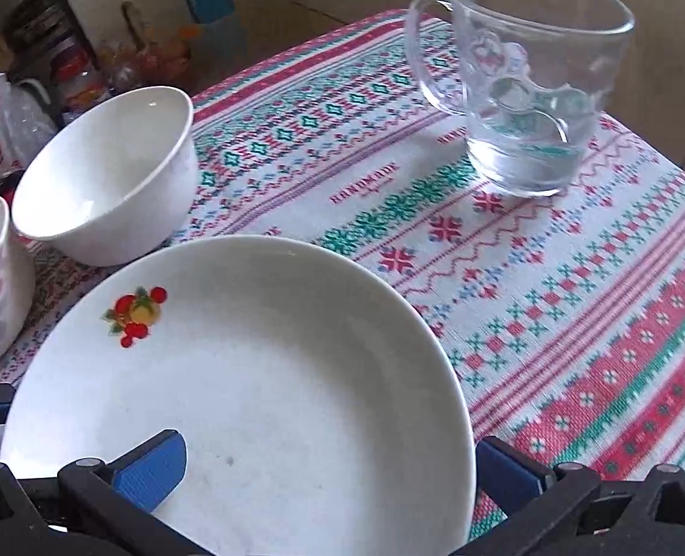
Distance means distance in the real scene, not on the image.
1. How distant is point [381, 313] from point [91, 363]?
12.6 centimeters
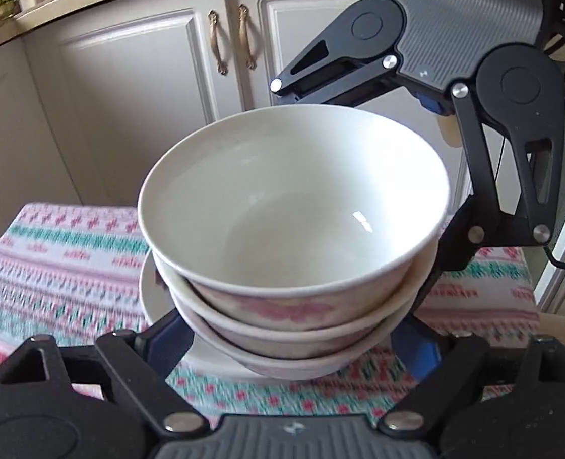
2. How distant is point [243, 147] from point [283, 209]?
3.4 centimeters
